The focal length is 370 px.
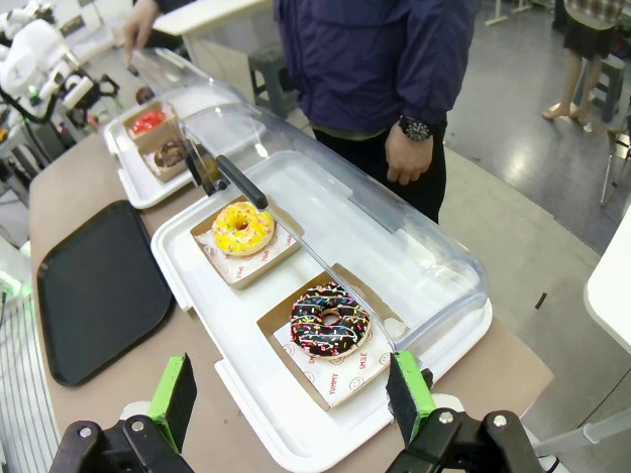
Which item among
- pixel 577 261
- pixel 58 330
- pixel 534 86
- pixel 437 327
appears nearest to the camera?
pixel 437 327

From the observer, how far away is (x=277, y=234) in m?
0.524

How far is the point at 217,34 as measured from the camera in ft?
4.254

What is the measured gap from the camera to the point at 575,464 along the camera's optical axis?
2.513 feet

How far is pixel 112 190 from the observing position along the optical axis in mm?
727

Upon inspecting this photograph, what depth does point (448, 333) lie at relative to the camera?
0.401 metres

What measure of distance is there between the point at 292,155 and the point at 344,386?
375mm

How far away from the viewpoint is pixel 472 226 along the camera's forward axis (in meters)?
1.443

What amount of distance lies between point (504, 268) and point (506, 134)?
851 mm

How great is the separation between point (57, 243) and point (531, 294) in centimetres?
145.0

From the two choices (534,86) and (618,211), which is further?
(534,86)

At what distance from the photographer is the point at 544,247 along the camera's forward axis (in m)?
1.260

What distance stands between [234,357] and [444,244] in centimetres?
29.6

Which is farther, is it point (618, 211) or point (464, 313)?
point (618, 211)

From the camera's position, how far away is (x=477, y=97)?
6.579ft

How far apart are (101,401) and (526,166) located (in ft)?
5.981

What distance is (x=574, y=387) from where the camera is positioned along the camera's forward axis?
36.11 inches

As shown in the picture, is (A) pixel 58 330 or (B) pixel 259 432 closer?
(B) pixel 259 432

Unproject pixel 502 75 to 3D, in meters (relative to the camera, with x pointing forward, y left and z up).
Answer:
(2.094, -1.252, 1.092)

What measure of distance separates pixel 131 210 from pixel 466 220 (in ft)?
4.232

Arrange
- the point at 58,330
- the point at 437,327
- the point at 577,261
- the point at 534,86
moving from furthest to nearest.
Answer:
the point at 534,86 > the point at 577,261 > the point at 58,330 > the point at 437,327

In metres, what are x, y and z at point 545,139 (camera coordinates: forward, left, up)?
(1.612, -1.194, 0.512)

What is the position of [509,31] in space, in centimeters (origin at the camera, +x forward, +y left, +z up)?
(251.9, -166.8, 177.6)
